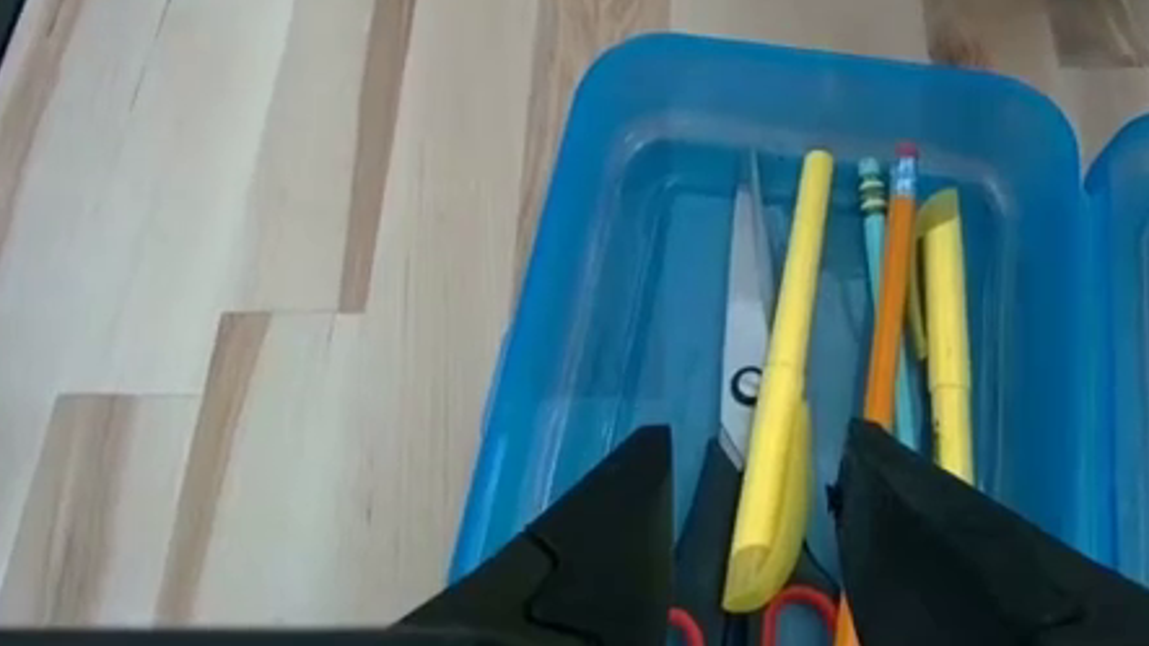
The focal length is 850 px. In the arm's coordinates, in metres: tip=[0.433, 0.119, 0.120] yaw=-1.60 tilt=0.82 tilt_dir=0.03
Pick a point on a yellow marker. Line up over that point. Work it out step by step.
Yellow marker: pixel (766, 538)
Spot straight below the gripper: (744, 584)
Offset right in the picture ≈ 0.006 m
Offset up in the picture ≈ 0.010 m
Picture right, in the arm's axes = (cos(yaw), sin(yaw)) = (cos(-1.60), sin(-1.60)) = (-0.029, -1.000)
Picture up, in the arm's axes = (-sin(yaw), cos(yaw)) = (1.000, -0.029)
Move = offset right × picture right + offset up × picture up = 0.006 × (-0.029, -1.000) + 0.010 × (1.000, -0.029) = (0.010, -0.006) m
New position = tip + move = (0.433, 0.119) + (0.010, -0.006) = (0.443, 0.113) m
Distance to move = √(0.010² + (-0.006)²) = 0.012 m
Already lined up (within 0.02 m)? 0.012 < 0.02, so yes
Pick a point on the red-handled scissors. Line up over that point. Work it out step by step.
Red-handled scissors: pixel (727, 639)
Spot straight below the gripper: (744, 584)
Offset right in the picture ≈ -0.004 m
Offset up in the picture ≈ -0.011 m
Picture right, in the arm's axes = (cos(yaw), sin(yaw)) = (cos(-1.60), sin(-1.60)) = (-0.029, -1.000)
Picture up, in the arm's axes = (-sin(yaw), cos(yaw)) = (1.000, -0.029)
Move = offset right × picture right + offset up × picture up = -0.004 × (-0.029, -1.000) + (-0.011) × (1.000, -0.029) = (-0.011, 0.004) m
New position = tip + move = (0.433, 0.119) + (-0.011, 0.004) = (0.422, 0.123) m
Distance to move = √((-0.011)² + 0.004²) = 0.012 m
Already lined up (within 0.02 m)? 0.012 < 0.02, so yes
